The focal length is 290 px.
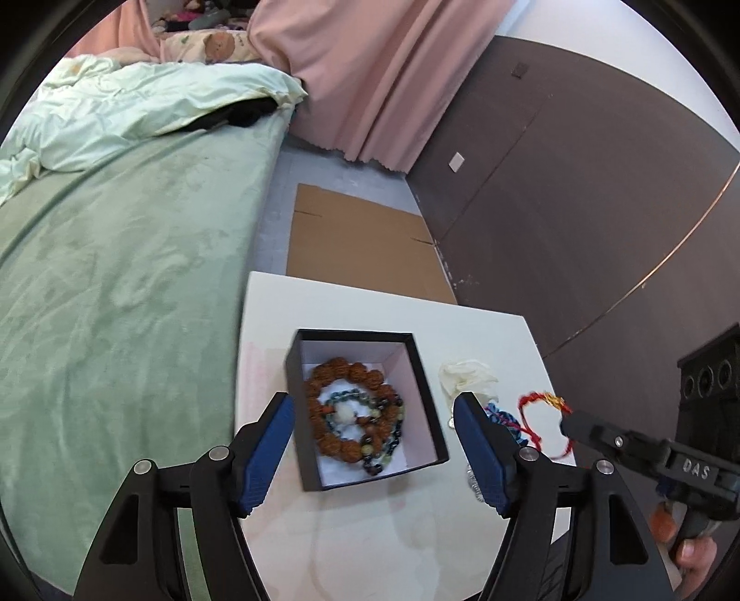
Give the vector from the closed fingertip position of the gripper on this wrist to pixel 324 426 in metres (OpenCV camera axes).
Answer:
(-0.037, 0.048, 0.080)

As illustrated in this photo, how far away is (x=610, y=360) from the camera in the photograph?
0.53 m

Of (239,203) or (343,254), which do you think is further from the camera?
(343,254)

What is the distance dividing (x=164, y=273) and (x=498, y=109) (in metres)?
1.37

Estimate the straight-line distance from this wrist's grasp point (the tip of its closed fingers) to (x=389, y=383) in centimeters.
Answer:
13.4

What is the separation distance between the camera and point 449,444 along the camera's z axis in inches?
10.46

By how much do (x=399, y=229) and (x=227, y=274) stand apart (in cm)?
111.1

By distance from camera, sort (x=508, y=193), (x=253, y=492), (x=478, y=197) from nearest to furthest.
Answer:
(x=253, y=492) → (x=508, y=193) → (x=478, y=197)

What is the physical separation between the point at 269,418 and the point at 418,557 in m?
0.21

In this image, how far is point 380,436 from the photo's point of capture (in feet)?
0.72

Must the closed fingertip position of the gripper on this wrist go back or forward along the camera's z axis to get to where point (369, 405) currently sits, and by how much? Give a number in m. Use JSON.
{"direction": "forward", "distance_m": 0.113}

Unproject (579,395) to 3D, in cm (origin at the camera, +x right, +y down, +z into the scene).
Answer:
(56.1, 19.9, 60.3)

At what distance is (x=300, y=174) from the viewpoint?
4.090 ft

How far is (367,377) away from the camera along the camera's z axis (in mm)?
250

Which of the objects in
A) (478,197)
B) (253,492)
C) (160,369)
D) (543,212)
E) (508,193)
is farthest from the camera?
(478,197)

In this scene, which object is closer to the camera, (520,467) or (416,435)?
(520,467)

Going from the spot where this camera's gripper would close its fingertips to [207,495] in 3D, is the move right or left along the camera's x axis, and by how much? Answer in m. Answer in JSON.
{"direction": "left", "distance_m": 0.041}

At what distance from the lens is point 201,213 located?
30.1 centimetres

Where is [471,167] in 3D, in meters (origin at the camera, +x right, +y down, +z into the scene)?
(0.450, -0.696, 1.097)

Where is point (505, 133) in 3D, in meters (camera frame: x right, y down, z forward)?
(0.553, -0.783, 0.900)

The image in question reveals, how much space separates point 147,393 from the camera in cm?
17.2

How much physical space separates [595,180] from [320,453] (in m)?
0.94

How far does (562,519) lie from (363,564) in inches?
11.14

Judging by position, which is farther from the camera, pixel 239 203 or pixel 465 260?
pixel 465 260

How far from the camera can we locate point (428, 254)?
125.4 centimetres

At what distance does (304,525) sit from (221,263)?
267 millimetres

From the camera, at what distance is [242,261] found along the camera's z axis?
0.30 m
